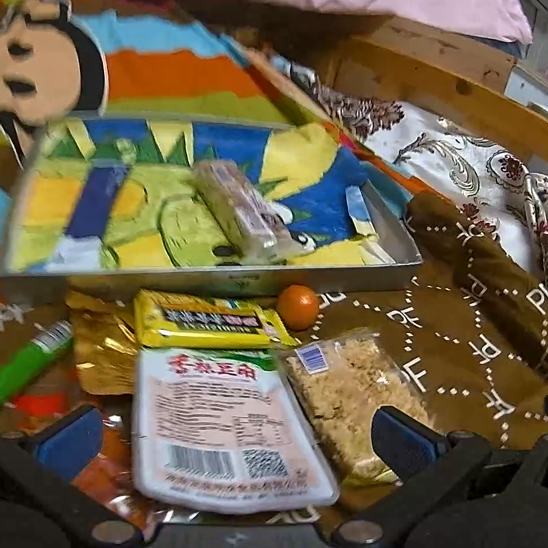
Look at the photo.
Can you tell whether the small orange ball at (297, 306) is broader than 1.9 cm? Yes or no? Yes.
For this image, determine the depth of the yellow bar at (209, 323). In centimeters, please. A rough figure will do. 29 cm.
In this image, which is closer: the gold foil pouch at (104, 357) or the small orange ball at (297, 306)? The gold foil pouch.
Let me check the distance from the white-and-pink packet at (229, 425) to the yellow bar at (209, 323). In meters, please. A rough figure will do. 0.08 m.
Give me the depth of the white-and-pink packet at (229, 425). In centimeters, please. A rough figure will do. 23 cm.
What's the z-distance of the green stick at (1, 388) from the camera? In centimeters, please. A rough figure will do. 21 cm.
